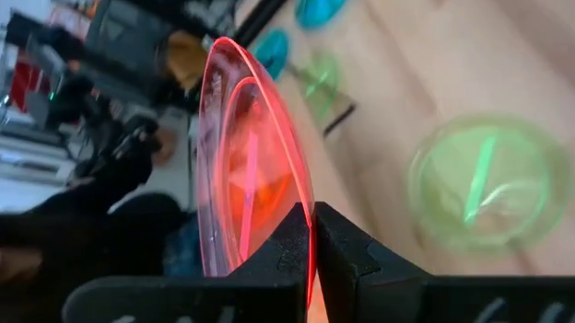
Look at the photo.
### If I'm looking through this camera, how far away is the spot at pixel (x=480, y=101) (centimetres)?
35.0cm

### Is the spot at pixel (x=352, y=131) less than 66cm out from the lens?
yes

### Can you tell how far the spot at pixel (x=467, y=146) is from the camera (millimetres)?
348mm

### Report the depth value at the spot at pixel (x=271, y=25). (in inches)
29.0in

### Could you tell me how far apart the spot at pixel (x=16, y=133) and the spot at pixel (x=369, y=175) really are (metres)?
3.101m

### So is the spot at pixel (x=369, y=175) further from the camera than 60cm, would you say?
no

